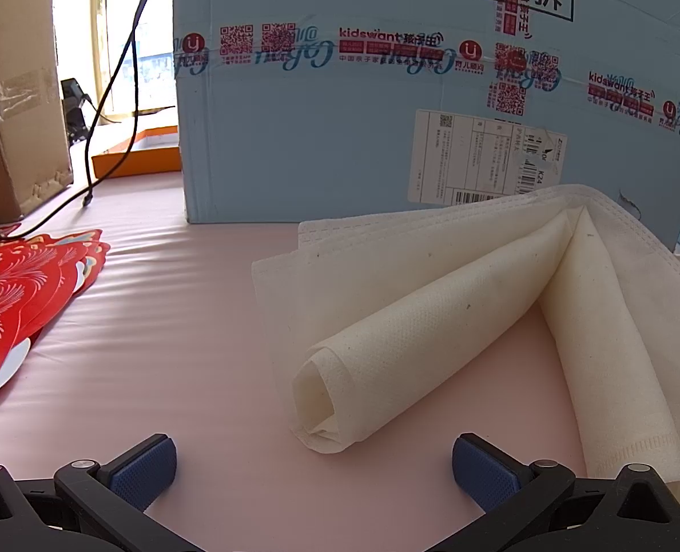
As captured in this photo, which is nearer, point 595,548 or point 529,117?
point 595,548

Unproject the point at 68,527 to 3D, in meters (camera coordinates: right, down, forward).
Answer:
(-0.061, 0.055, 0.069)

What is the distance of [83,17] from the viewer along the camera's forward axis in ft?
4.883

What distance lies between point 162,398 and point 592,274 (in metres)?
0.204

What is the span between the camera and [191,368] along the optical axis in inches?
7.27

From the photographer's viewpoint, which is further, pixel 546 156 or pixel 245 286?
pixel 546 156

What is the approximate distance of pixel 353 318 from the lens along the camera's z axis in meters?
0.146

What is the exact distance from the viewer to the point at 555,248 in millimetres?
190

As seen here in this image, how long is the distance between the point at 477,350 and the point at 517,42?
0.804 feet

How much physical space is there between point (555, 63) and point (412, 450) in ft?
0.989

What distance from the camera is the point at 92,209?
382mm

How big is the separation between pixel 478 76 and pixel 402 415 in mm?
251

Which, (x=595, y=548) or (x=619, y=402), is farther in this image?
(x=619, y=402)

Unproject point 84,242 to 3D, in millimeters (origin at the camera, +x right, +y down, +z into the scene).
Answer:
(-208, -34, 306)

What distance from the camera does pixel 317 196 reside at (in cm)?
32.5

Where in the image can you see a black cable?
(110, 130)

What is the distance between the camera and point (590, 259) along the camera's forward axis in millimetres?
182

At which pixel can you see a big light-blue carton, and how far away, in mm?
(430, 84), 287 mm

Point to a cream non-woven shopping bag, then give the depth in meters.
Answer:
[498,291], 0.166 meters

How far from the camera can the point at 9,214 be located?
36.6 centimetres
